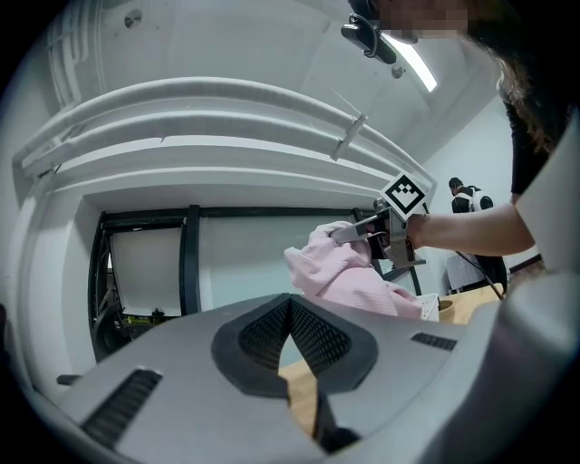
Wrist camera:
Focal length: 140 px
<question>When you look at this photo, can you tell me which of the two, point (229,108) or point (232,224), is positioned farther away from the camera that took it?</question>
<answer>point (232,224)</answer>
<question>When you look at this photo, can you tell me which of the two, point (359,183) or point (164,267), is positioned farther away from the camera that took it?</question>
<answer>point (359,183)</answer>
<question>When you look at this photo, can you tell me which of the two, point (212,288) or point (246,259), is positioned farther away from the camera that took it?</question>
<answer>point (246,259)</answer>
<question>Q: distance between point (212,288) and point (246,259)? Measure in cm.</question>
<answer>33.1 cm</answer>
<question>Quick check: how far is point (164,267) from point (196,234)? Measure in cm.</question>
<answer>41.5 cm</answer>
